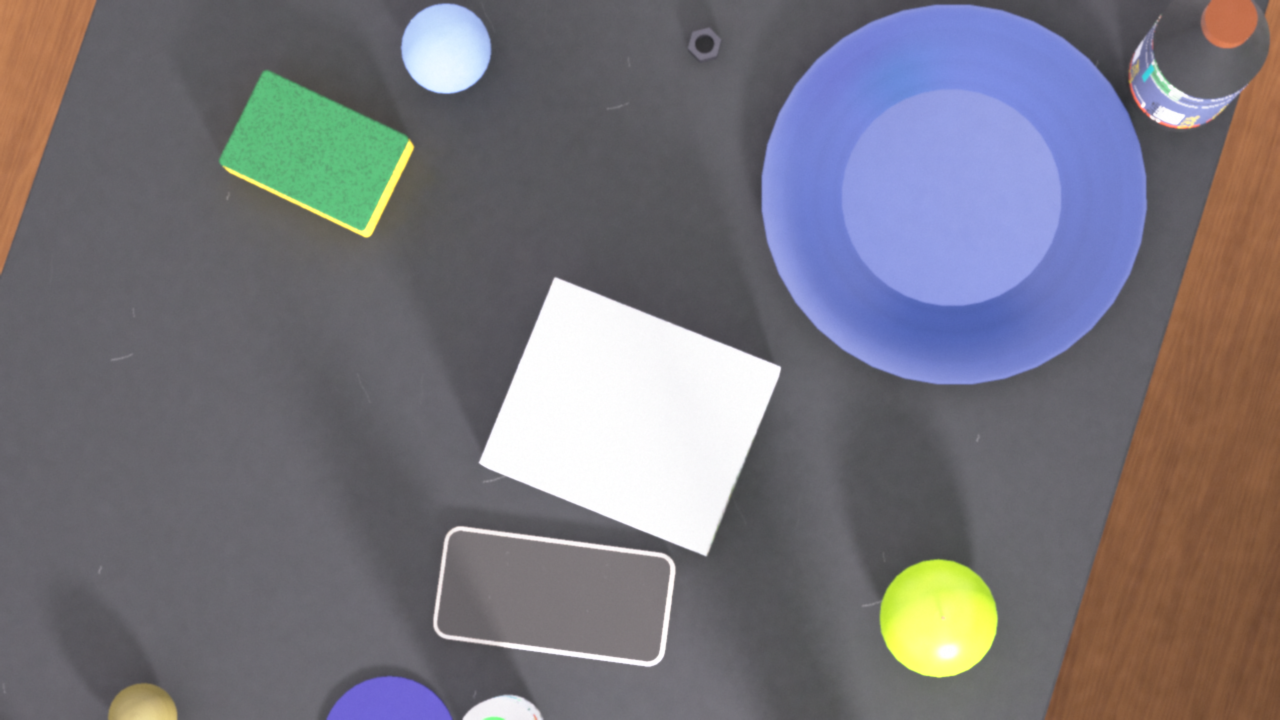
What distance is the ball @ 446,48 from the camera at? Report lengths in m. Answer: Around 1.68 metres.
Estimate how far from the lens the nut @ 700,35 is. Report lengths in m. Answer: That's 1.72 metres.
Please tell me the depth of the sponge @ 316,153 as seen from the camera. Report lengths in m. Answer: 1.70 metres, roughly.
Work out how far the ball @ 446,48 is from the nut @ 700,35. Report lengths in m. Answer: The distance is about 0.17 metres.
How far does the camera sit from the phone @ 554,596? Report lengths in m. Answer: Approximately 1.69 metres.
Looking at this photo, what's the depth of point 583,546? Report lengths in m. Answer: Around 1.70 metres.
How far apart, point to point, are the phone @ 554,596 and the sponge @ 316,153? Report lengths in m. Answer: Roughly 0.32 metres.
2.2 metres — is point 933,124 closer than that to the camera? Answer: yes
